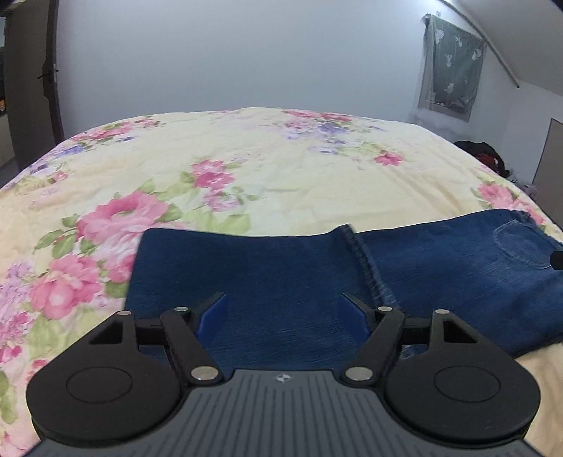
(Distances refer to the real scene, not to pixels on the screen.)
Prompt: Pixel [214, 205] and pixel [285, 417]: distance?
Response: ~354 millimeters.

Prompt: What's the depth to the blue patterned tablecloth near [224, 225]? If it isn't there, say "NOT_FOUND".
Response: NOT_FOUND

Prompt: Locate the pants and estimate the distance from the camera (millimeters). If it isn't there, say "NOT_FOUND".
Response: [267, 281], 251 millimeters

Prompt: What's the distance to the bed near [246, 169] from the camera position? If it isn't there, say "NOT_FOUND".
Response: ~490 millimeters.

